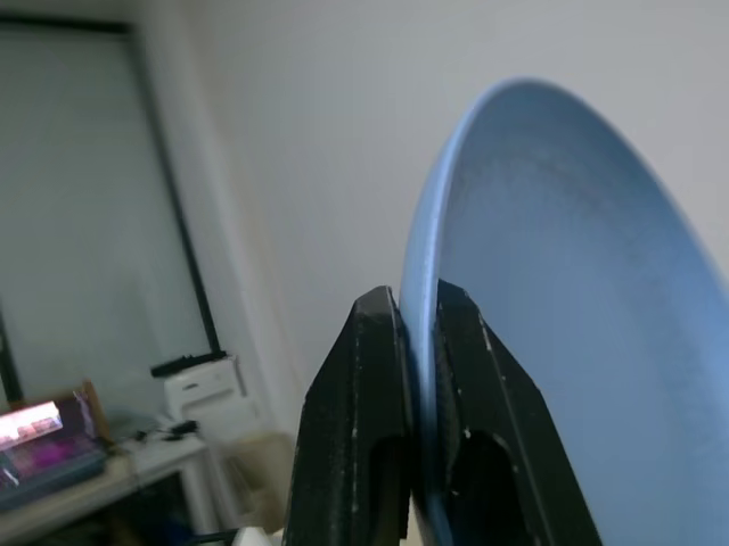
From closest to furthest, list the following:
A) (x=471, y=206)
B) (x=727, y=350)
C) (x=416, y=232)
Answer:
(x=416, y=232) → (x=471, y=206) → (x=727, y=350)

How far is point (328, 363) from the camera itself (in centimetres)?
6.9

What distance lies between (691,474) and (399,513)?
16.5 centimetres

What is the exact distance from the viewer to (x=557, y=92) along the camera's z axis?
5.65 inches

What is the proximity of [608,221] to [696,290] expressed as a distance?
0.05m

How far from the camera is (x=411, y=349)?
2.94 inches

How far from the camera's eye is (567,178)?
16.6 centimetres

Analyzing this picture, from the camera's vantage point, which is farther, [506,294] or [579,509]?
[506,294]

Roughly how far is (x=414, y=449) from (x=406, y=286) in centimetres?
2.8

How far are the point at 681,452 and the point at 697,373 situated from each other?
0.113 feet

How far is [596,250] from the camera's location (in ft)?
0.58

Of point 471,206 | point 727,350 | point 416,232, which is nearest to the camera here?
point 416,232

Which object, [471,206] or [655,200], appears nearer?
[471,206]

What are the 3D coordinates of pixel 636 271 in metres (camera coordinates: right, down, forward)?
(0.118, -0.001, 0.189)

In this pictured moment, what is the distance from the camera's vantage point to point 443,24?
78.9 cm

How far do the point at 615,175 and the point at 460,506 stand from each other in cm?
16.5

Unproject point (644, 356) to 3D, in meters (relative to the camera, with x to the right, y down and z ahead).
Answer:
(0.118, 0.035, 0.184)

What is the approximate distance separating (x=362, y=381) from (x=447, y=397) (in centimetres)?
1.3

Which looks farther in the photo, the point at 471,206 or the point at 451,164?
the point at 471,206

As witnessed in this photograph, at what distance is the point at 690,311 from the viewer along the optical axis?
0.19 meters

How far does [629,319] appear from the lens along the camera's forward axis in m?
0.18

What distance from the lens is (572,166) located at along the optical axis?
6.57 inches

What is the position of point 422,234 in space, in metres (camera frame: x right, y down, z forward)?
(0.012, -0.007, 0.083)
